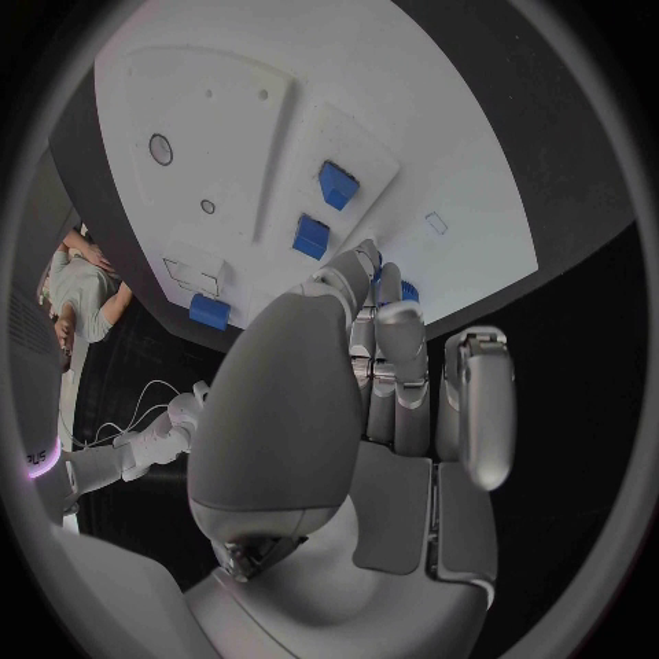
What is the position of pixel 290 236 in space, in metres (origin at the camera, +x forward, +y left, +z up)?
(0.134, 0.032, 0.059)

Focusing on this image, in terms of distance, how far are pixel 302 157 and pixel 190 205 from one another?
0.099m

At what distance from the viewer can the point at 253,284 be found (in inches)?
8.16

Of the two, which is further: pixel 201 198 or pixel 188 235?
pixel 188 235

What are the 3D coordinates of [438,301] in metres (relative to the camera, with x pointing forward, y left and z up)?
(0.184, -0.120, 0.026)

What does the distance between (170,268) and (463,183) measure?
0.891ft

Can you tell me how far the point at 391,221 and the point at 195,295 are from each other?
268mm

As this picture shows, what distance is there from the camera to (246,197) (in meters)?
0.106

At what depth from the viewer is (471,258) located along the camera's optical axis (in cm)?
12.9

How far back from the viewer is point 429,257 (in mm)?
140

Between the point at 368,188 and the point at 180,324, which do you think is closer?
the point at 368,188

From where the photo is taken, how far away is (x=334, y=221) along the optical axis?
0.119 meters

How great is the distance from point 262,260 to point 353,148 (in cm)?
12.3

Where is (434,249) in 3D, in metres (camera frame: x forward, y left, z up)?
(0.132, -0.085, 0.054)

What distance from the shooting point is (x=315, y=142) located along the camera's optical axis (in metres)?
0.077

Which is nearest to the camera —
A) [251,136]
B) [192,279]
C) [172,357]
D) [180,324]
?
[251,136]

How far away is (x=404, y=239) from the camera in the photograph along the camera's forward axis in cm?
13.1

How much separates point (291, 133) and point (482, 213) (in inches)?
5.25

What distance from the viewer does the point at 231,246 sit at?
0.516ft

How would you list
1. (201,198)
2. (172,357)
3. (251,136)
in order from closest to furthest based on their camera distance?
(251,136) → (201,198) → (172,357)

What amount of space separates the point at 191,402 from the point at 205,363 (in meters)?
0.893

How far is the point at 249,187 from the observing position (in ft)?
0.328

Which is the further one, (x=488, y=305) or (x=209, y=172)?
(x=488, y=305)
